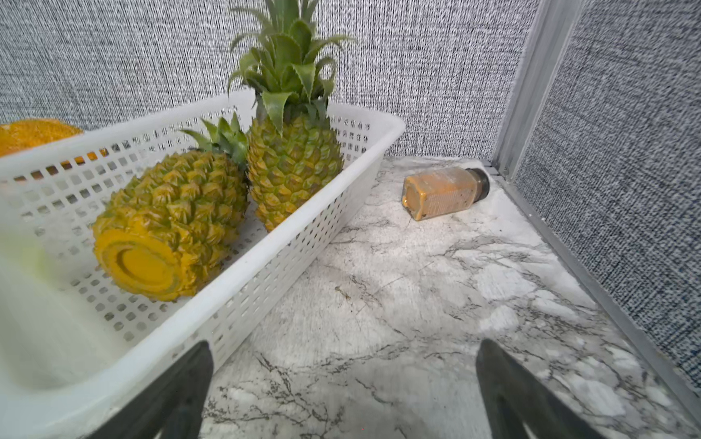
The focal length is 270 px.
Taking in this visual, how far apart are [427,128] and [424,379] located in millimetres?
389

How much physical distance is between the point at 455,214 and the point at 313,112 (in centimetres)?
22.5

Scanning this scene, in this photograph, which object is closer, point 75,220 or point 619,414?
point 619,414

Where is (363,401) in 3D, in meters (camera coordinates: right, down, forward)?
(0.008, 0.115, 0.192)

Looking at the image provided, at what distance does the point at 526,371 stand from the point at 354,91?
43.9 cm

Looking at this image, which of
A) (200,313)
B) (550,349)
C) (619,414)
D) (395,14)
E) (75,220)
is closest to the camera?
(200,313)

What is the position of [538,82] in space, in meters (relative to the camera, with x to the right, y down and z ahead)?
(0.278, -0.190, 0.397)

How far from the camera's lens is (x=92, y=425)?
101 mm

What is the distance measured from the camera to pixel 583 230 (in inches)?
14.34

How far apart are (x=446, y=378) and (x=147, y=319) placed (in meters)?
0.242

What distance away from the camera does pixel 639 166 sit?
292 millimetres

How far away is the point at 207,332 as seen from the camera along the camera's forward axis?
0.151 m

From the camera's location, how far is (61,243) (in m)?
0.251

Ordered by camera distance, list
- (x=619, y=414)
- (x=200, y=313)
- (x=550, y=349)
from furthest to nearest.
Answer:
1. (x=550, y=349)
2. (x=619, y=414)
3. (x=200, y=313)

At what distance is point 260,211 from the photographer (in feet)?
0.879

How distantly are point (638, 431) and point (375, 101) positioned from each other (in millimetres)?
437

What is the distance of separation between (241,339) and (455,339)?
0.169 meters

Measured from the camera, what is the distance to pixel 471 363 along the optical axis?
0.699 ft

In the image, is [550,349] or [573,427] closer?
[573,427]

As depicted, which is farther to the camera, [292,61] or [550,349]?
[550,349]

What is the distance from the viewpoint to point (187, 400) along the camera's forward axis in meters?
0.083

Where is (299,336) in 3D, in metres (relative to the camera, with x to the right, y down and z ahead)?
(-0.042, 0.088, 0.225)

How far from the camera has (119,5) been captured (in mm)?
383
